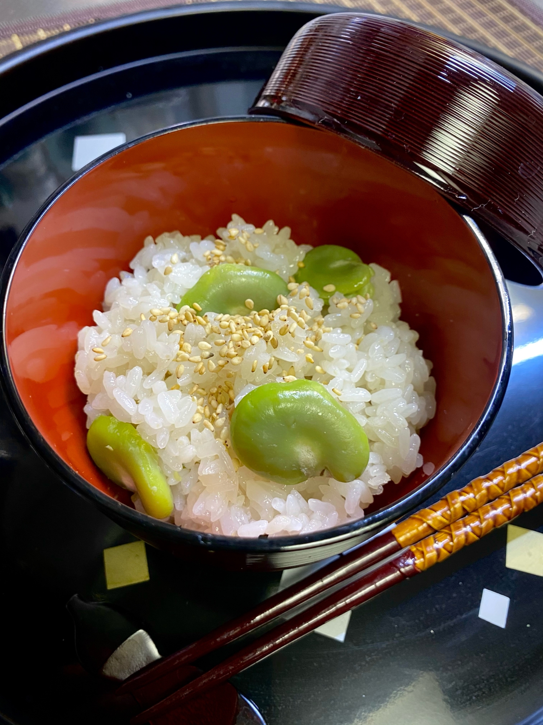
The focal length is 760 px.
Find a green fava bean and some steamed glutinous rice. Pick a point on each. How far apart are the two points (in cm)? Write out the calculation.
Green fava bean: pixel (297, 433), depth: about 14.5 cm
Steamed glutinous rice: pixel (255, 356), depth: about 16.1 cm
Offset across the image: about 1.7 cm
Depth offset = 16.1 - 14.5 = 1.6 cm
Straight-line distance = sqrt(offset across the image^2 + depth offset^2) = sqrt(1.7^2 + 1.6^2) = 2.3 cm
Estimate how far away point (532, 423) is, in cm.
17.7
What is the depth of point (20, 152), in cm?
20.3
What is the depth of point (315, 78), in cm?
16.6
